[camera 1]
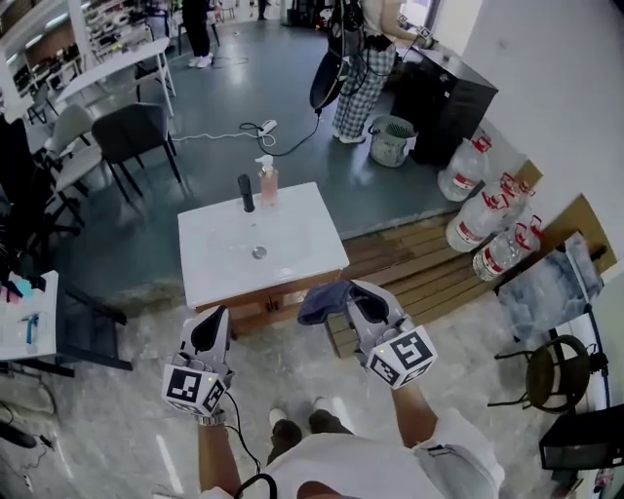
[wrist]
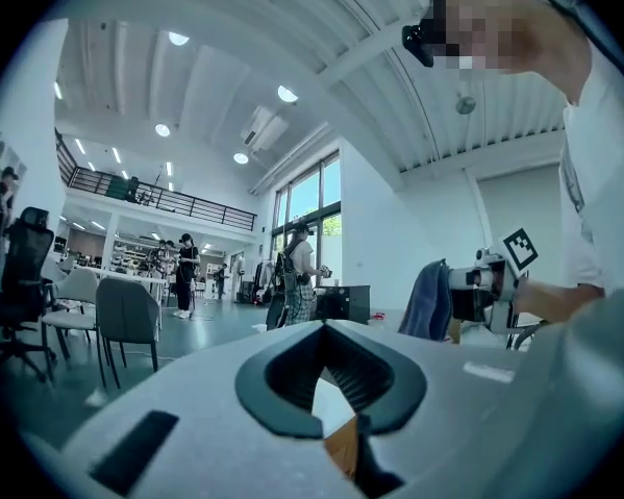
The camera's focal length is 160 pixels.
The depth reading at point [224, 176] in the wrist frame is 569cm.
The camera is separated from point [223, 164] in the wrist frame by 558cm.
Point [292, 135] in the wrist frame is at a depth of 427cm.
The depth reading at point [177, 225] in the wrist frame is 460cm.
